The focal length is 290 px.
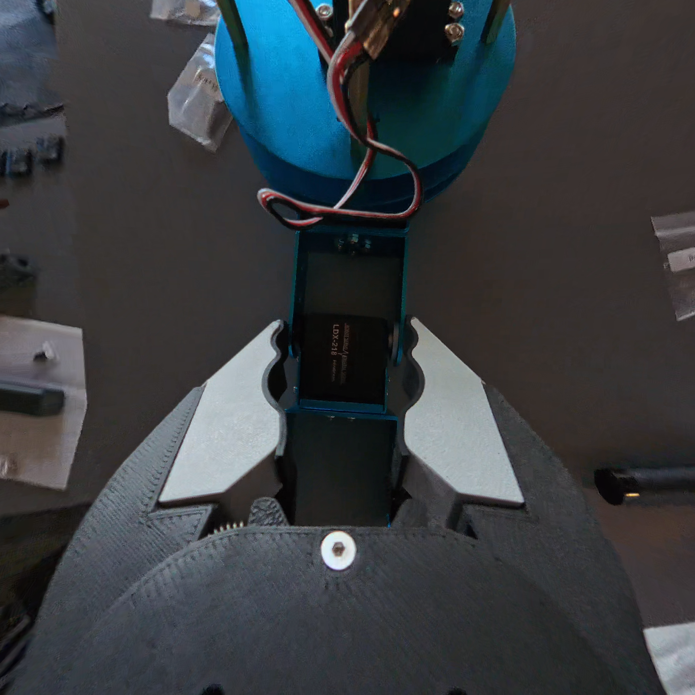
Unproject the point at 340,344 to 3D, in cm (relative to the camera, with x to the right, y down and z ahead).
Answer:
(-0.3, -0.1, 14.3)

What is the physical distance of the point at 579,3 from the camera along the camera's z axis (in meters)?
0.177

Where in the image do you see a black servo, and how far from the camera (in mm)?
(344, 357), 143 mm

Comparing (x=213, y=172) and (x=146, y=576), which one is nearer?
(x=146, y=576)

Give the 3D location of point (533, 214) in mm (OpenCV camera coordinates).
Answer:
(106, -76, 167)

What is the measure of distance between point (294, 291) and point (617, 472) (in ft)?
0.588

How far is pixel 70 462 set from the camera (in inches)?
20.15

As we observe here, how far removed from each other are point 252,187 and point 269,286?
0.062 meters

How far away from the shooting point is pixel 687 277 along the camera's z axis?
0.159 m

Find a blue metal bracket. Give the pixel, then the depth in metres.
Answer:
(349, 270), 0.168 metres

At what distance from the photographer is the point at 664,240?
162 mm

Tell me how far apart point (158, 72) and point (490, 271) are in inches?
9.43

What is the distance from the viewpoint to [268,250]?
0.171m

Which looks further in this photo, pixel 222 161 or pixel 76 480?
pixel 76 480

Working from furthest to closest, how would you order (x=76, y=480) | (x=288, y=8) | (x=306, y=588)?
1. (x=76, y=480)
2. (x=288, y=8)
3. (x=306, y=588)

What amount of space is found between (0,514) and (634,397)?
34.47 inches

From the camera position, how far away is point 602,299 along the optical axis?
0.527 ft

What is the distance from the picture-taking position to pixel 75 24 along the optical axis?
18.9 centimetres

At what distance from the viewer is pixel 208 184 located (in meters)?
0.176
